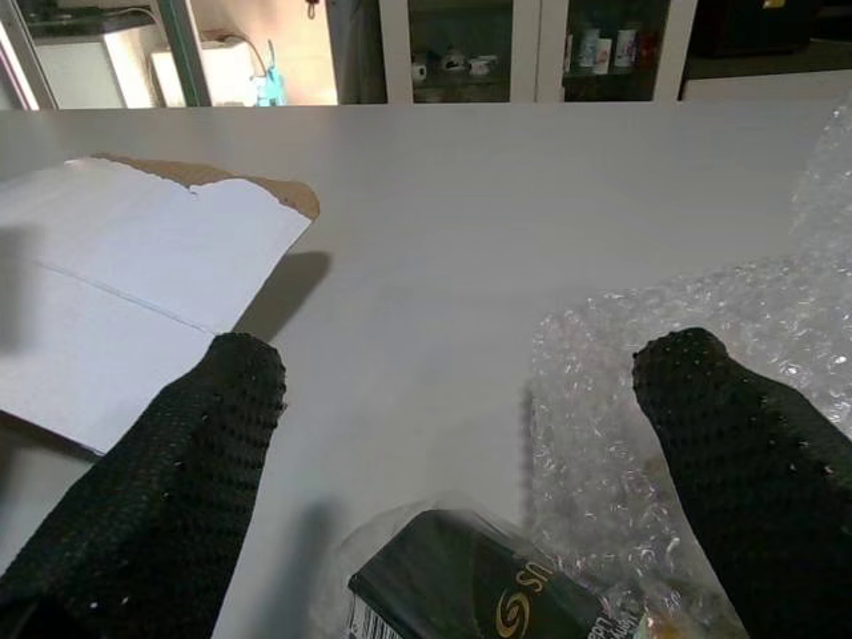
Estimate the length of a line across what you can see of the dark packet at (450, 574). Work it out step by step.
Actual size: about 3.9 cm
Endpoints: (353, 574), (566, 574)
Size in the image = 566 - 353 = 213 px
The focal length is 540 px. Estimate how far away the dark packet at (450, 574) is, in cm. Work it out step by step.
Depth = focal length * actual size / size in the image = 540 * 3.9 / 213 = 9.9 cm
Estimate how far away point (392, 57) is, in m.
1.12
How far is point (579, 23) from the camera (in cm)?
112.7
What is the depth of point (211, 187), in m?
0.24
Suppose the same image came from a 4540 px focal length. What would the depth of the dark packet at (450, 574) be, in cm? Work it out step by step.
Depth = focal length * actual size / size in the image = 4540 * 3.9 / 213 = 83.1 cm
